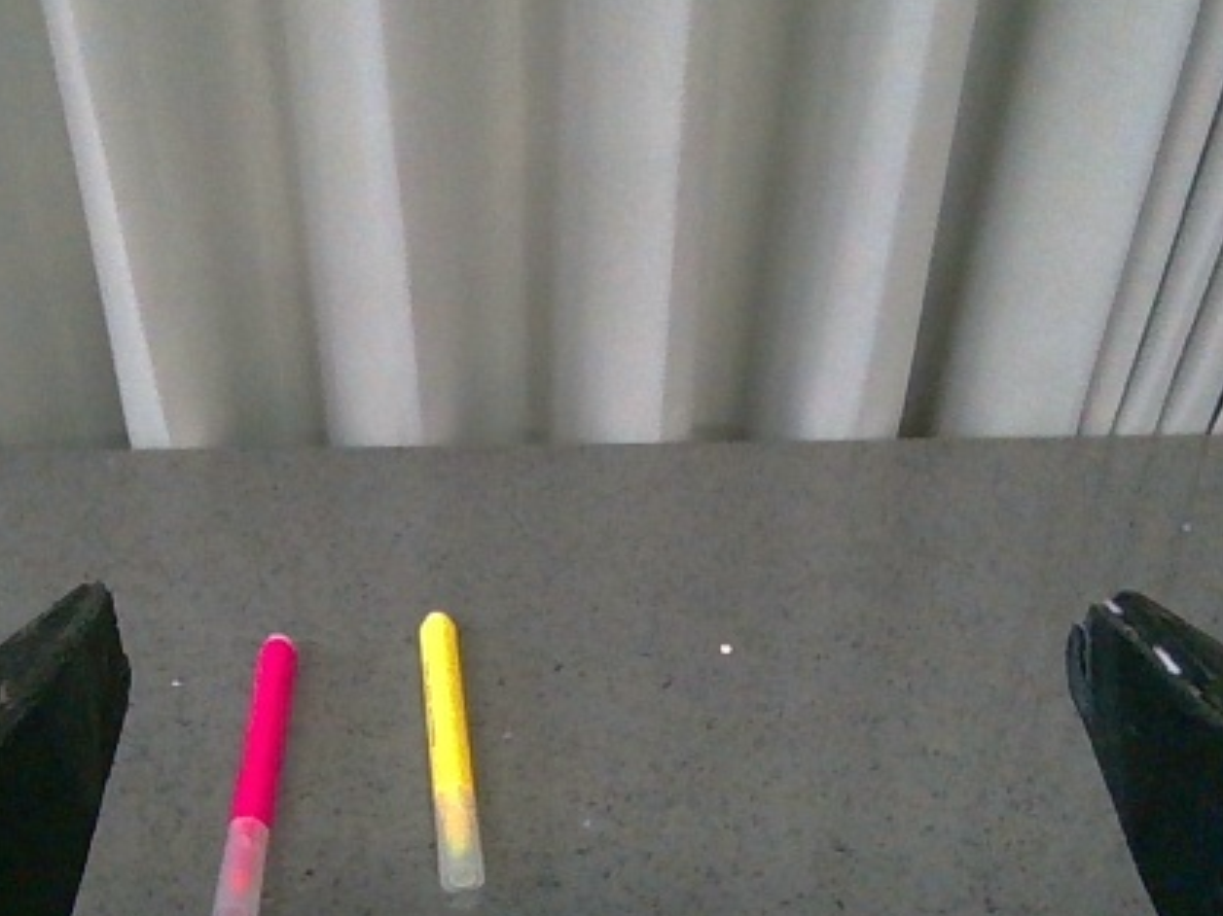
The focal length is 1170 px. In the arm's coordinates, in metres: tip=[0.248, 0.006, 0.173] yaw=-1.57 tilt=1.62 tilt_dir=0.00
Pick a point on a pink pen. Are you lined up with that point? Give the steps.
Pink pen: pixel (255, 771)
Where the gripper would land if lowered straight down: below the image
Gap right in the image ≈ -0.105 m
Gap up in the image ≈ 0.245 m
Image right, in the arm's axes = (cos(yaw), sin(yaw)) = (cos(-1.57), sin(-1.57)) = (0.001, -1.000)
Image up, in the arm's axes = (-sin(yaw), cos(yaw)) = (1.000, 0.001)
Move = gap right × image right + gap up × image up = -0.105 × (0.001, -1.000) + 0.245 × (1.000, 0.001) = (0.245, 0.105) m
Target = tip + move = (0.248, 0.006) + (0.245, 0.105) = (0.493, 0.111) m
Length of the move = √(0.245² + 0.105²) = 0.267 m
Lined up (within 0.02 m)? 0.267 ≥ 0.02, so no
